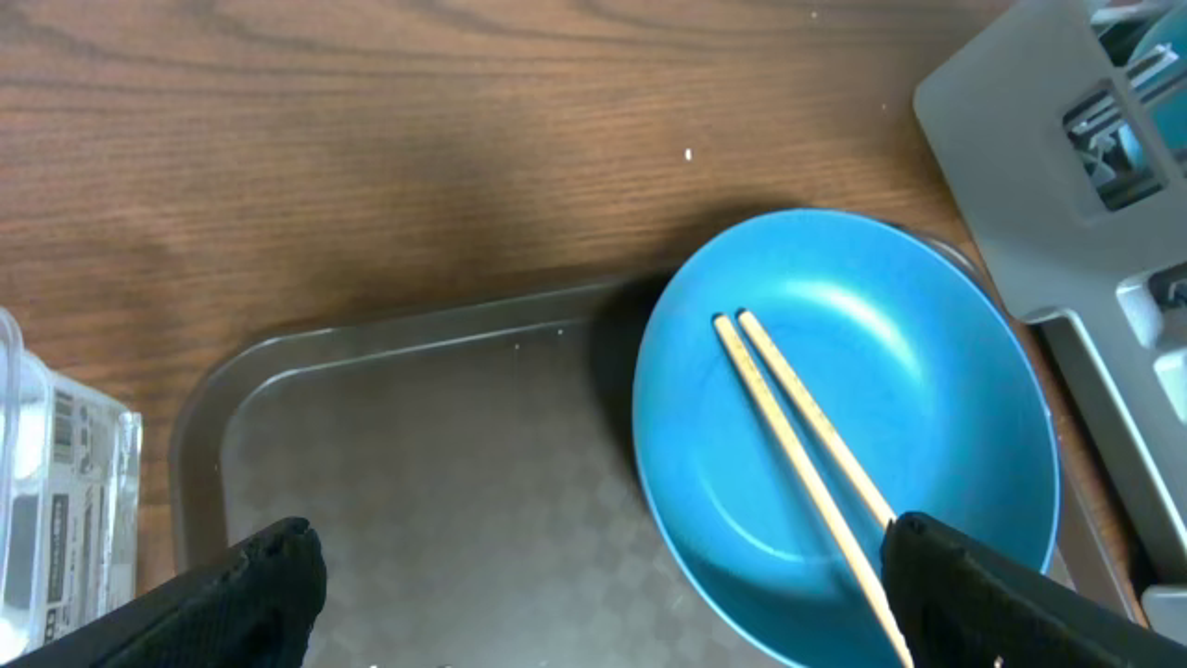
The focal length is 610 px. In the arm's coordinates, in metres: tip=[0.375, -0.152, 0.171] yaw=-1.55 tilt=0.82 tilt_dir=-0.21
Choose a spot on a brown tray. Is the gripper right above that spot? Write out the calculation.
Brown tray: pixel (421, 429)
Where the gripper would land: (498, 545)
Offset right in the picture ≈ -0.036 m
Offset up in the picture ≈ 0.048 m
Picture right, in the arm's axes = (cos(yaw), sin(yaw)) = (cos(-1.55), sin(-1.55)) = (0.021, -1.000)
Picture up, in the arm's axes = (-sin(yaw), cos(yaw)) = (1.000, 0.021)
Move = offset right · picture right + offset up · picture up = -0.036 · (0.021, -1.000) + 0.048 · (1.000, 0.021) = (0.047, 0.037) m
New position = tip + move = (0.375, -0.152) + (0.047, 0.037) = (0.422, -0.115) m
Distance to move = √(0.047² + 0.037²) = 0.060 m
Lined up (within 0.02 m)? 0.060 ≥ 0.02, so no
